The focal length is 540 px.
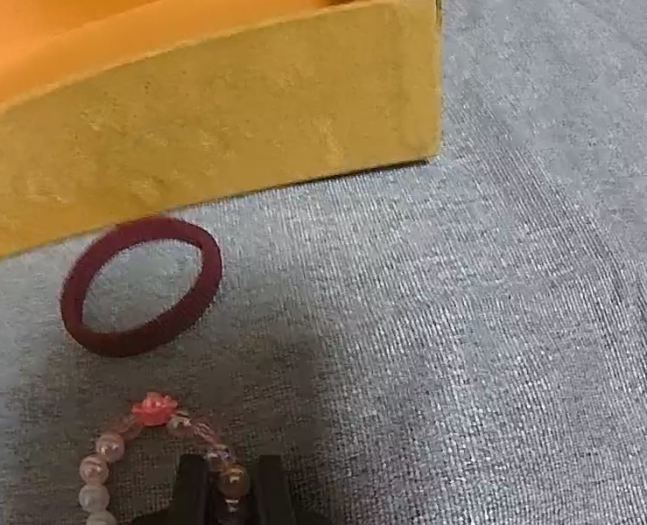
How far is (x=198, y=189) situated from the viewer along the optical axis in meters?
0.174

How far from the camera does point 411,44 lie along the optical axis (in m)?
0.144

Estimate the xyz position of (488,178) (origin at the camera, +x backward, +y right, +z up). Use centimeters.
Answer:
(-17.7, 5.7, 2.9)

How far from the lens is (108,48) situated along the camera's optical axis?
269 millimetres

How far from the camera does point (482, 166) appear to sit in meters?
0.180

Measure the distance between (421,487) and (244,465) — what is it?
44 millimetres

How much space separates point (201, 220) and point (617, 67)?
199mm

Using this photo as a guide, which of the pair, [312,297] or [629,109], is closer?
[312,297]

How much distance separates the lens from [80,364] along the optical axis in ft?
0.480

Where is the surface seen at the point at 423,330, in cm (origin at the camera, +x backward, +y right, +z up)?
(-14.4, 2.7, -1.8)

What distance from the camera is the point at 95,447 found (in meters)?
0.129

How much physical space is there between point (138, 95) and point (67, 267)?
6.8 centimetres

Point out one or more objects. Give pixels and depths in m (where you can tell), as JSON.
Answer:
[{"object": "orange open box", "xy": [85, 133], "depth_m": 0.146}, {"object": "pink bead bracelet", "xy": [120, 474]}, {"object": "maroon bangle", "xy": [142, 290]}]

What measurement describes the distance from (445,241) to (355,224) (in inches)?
1.13

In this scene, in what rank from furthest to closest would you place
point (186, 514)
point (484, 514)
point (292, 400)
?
1. point (292, 400)
2. point (484, 514)
3. point (186, 514)

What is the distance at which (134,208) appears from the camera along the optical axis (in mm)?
174

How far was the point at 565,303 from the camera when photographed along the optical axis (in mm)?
145

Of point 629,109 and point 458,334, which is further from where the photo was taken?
point 629,109
